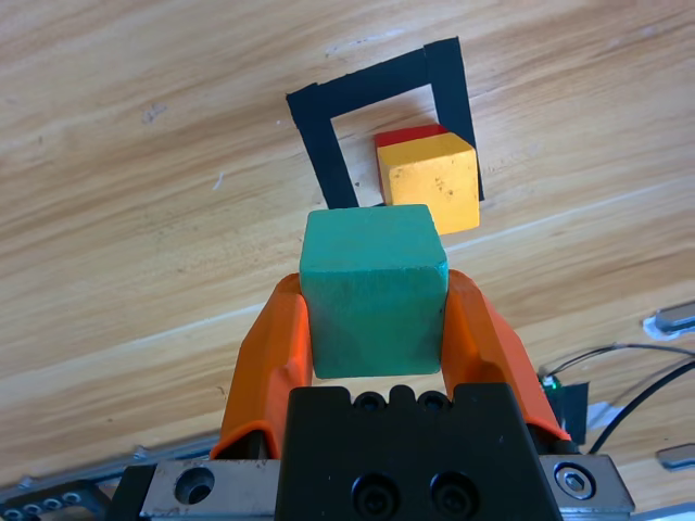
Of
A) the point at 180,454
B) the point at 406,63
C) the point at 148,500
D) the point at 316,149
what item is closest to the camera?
the point at 148,500

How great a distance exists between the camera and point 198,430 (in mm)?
381

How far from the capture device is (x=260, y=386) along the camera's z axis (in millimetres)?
97

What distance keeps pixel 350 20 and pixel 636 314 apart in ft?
1.021

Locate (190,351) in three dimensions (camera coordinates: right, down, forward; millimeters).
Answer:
(-123, 69, 336)

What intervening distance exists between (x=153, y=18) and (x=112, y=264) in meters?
0.160

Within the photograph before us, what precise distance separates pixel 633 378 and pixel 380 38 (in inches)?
14.15

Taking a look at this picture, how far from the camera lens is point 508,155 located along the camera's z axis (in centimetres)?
27.2

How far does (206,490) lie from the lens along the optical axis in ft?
0.264

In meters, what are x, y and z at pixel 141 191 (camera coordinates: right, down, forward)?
(-0.131, -0.046, 0.272)

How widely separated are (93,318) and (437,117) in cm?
28.2

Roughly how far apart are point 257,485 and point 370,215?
0.309 ft

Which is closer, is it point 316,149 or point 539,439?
point 539,439

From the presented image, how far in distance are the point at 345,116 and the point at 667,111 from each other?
20.1cm

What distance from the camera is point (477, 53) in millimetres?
242

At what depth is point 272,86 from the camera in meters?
0.245

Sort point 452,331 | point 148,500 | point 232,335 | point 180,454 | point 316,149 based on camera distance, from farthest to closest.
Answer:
point 180,454, point 232,335, point 316,149, point 452,331, point 148,500

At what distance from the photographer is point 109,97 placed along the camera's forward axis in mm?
243

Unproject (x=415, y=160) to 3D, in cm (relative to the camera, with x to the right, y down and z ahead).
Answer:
(3.1, -4.7, 19.3)

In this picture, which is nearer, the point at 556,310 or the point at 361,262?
the point at 361,262

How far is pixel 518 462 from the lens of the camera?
0.069 m

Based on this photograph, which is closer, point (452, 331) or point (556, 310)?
point (452, 331)

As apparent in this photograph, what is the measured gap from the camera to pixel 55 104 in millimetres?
244
